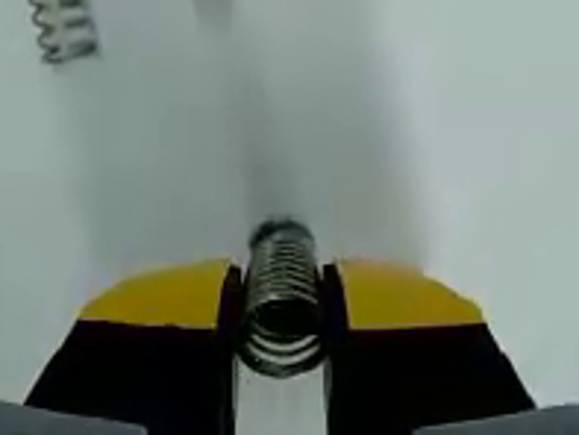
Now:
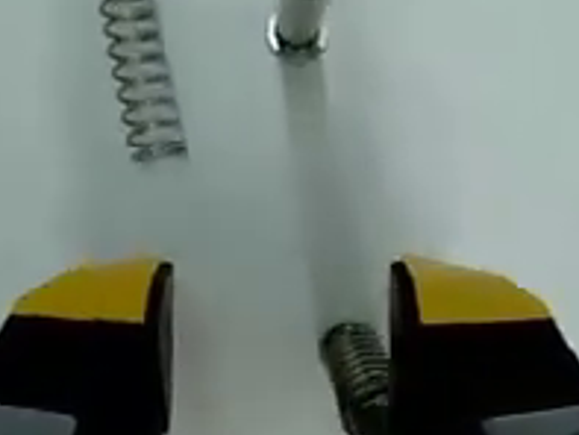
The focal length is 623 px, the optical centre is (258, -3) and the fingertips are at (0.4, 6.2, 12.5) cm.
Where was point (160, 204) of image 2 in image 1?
[74, 104]
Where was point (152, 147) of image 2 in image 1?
[62, 47]
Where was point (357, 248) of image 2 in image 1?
[279, 143]
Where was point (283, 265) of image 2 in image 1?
[202, 162]
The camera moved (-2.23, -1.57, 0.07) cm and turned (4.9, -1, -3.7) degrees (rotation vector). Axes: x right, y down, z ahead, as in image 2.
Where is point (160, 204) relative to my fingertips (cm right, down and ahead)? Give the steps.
Same point in image 1: (74, 104)
Lens distortion: small
Without the rotation = (74, 104) rotated by (-4.9, 1, 3.7) degrees = (74, 147)
Parallax in x = 74 − 160 = -86 px
Pixels from centre = 74 − 258 = -184 px
Depth = (focal length × move right − pixels from centre × move ahead) / parallax = (623 × (-2.23) − (-184) × 0.07) / (-86) = (-1389.29 − (-12.88)) / (-86) = -1376.41 / (-86) = 16.0 cm
Right of the camera ≈ -2.7 cm
Down from the camera ≈ 5.6 cm
From the fingertips = (right, down, depth) − fingertips = (-2.7, 5.6, 16.0) − (0.4, 6.2, 12.5) = (-3.1, -0.6, 3.5) cm
Between the fingers? no
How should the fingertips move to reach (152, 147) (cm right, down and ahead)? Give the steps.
Same point in image 1: (62, 47)
Lens distortion: small
Without the rotation = (62, 47) rotated by (-4.9, 1, 3.7) degrees = (67, 88)
Parallax in x = 67 − 152 = -85 px
Pixels from centre = 67 − 258 = -191 px
Depth = (focal length × move right − pixels from centre × move ahead) / parallax = (623 × (-2.23) − (-191) × 0.07) / (-85) = (-1389.29 − (-13.37)) / (-85) = -1375.92 / (-85) = 16.2 cm
Right of the camera ≈ -2.9 cm
Down from the camera ≈ 4.0 cm
From the fingertips = (right, down, depth) − fingertips = (-2.9, 4.0, 16.2) − (0.4, 6.2, 12.5) = (-3.3, -2.2, 3.7) cm
Between the fingers? no
